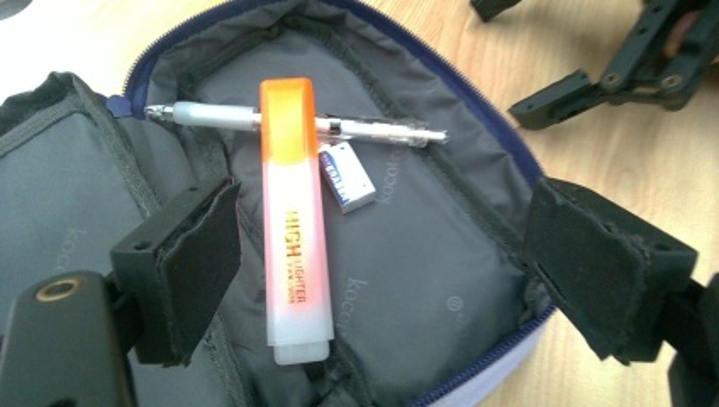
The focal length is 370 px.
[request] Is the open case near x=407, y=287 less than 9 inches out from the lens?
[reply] yep
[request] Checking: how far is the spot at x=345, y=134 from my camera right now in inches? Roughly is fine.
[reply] 7 inches
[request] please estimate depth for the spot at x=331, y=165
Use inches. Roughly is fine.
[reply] 7 inches
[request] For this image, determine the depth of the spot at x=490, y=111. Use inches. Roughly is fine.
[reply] 7 inches
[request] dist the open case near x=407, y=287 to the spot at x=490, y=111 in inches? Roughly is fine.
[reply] 4 inches
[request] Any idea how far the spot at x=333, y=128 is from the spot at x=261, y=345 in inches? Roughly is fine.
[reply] 4 inches
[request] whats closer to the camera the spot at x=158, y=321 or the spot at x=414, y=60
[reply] the spot at x=158, y=321
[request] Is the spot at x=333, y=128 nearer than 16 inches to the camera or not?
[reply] yep
